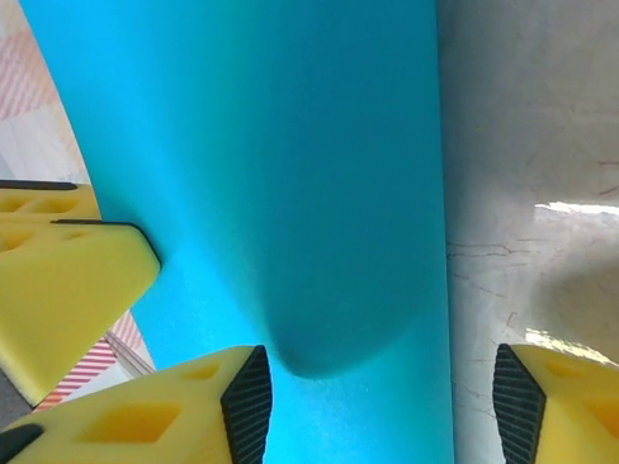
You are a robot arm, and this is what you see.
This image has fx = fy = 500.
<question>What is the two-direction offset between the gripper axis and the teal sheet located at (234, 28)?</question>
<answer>0.024 meters to the left, then 0.060 meters up.</answer>
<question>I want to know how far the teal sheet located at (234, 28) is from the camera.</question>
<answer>0.078 meters.</answer>
